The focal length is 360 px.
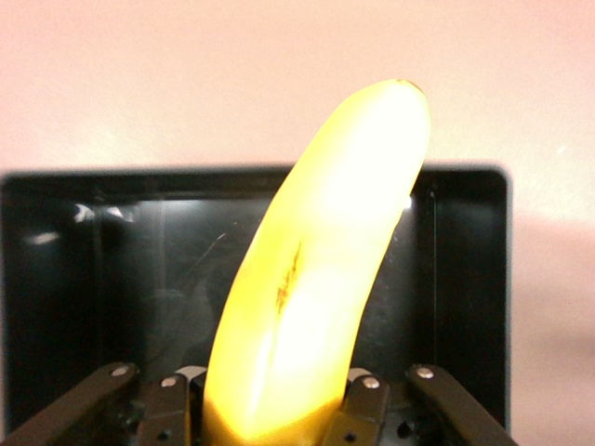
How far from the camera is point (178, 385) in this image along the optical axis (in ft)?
0.370

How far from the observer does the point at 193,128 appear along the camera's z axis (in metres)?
0.315

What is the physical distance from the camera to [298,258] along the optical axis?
99 mm

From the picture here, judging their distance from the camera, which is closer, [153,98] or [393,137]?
[393,137]

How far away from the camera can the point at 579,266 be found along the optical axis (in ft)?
1.042

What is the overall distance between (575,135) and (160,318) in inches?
15.78

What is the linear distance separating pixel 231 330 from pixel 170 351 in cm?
25.4

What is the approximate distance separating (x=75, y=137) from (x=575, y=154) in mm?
441

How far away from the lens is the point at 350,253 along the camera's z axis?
0.102 metres

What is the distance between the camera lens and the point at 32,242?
232mm

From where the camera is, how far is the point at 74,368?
0.282 meters

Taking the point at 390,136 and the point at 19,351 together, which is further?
the point at 19,351

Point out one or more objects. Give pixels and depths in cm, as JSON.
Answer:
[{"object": "banana", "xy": [316, 269], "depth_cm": 9.9}, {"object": "box", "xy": [94, 280], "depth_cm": 30.5}]

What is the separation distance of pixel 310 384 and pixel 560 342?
1.070ft

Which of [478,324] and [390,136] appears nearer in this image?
[390,136]

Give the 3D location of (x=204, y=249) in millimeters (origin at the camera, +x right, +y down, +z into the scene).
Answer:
(-85, 20, 318)

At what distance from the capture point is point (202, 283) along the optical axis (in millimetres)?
319

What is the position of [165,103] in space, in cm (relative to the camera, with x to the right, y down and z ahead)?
(-11.9, -10.8, 31.5)
